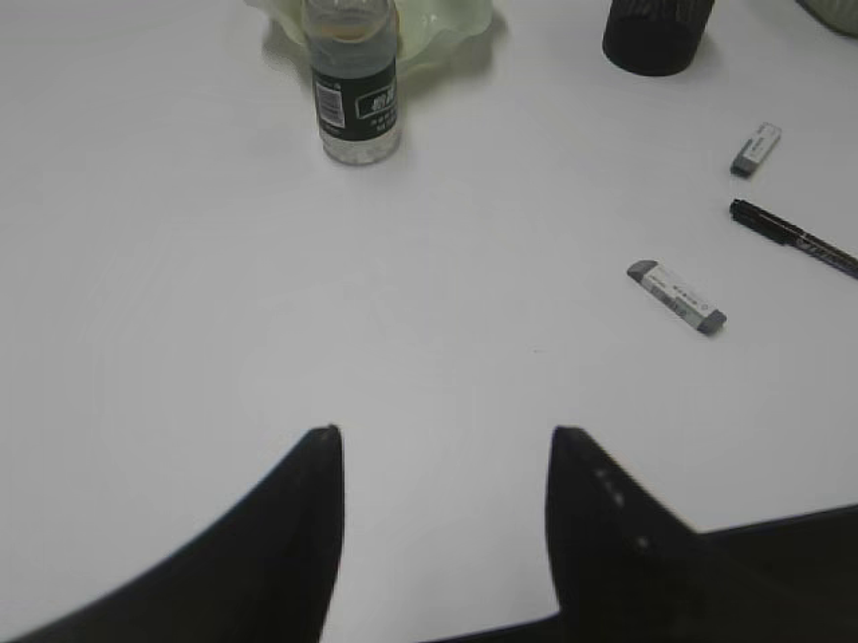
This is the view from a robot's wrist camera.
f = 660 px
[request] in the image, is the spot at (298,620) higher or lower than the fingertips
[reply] lower
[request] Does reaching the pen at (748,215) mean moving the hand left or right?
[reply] right
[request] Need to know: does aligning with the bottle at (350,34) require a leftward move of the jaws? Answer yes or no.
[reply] yes
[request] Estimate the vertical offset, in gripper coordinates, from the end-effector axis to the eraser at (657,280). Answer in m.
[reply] 0.063 m down
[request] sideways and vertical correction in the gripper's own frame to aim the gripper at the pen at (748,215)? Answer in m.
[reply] 0.212 m to the right; 0.033 m down
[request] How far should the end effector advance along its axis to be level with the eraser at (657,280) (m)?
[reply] 0.295 m
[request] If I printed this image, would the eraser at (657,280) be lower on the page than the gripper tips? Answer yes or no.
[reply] no
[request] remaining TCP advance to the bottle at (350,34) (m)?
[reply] 0.338 m
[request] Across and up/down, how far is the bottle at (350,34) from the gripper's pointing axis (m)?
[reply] 0.053 m to the left; 0.081 m up
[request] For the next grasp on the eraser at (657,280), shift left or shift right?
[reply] right
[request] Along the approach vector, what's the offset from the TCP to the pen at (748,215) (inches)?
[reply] 13.6 in
